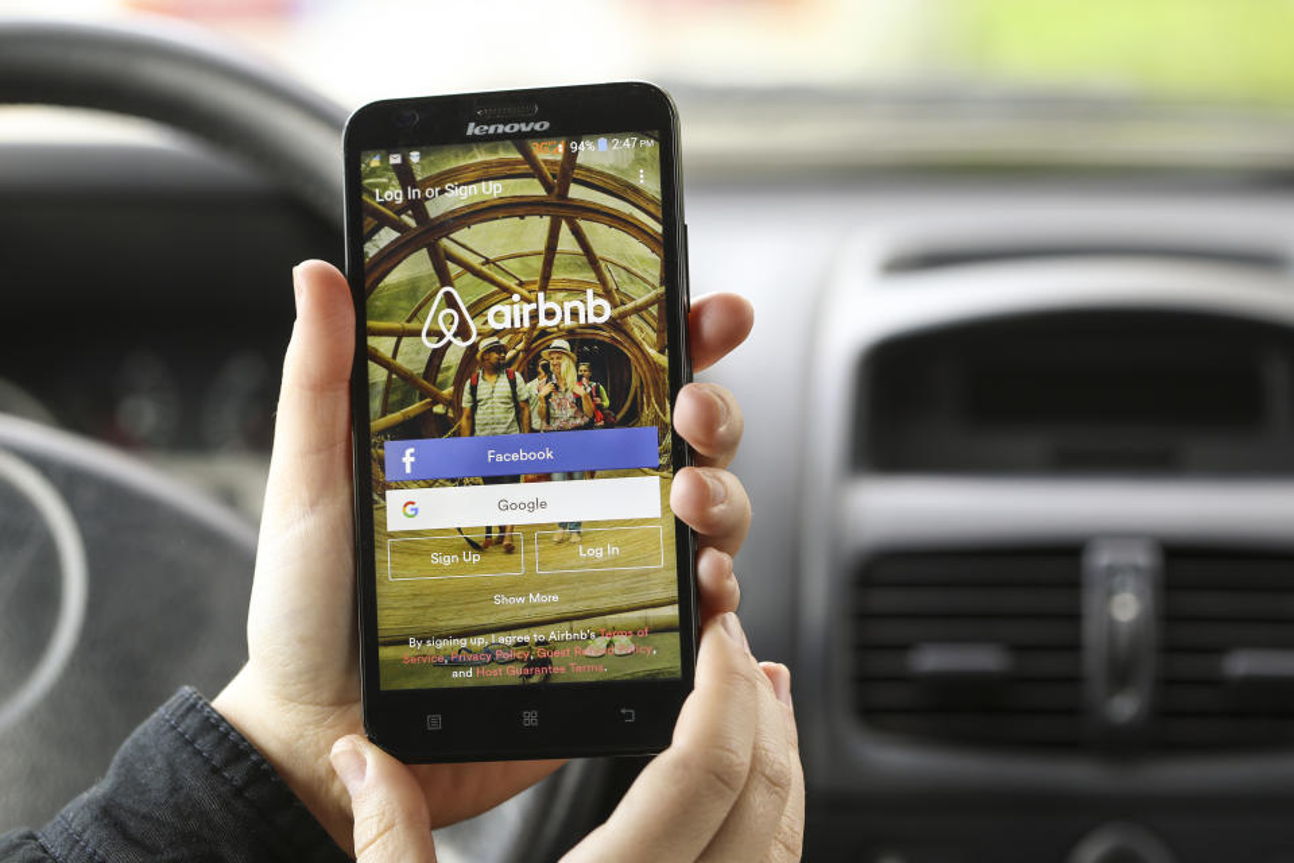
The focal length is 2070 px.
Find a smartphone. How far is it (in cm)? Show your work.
Location: (507, 424)
Opposite edges: (512, 95), (523, 753)
Span in pixels = √((523 − 512)² + (753 − 95)²) = 658 px
Physical span ≈ 15.3 cm
Distance = focal length × physical span ÷ span in pixels = 2070 × 15.3 ÷ 658 = 48.1 cm
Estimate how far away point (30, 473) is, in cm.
55.8
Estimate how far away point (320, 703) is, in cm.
49.0
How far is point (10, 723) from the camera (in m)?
0.532
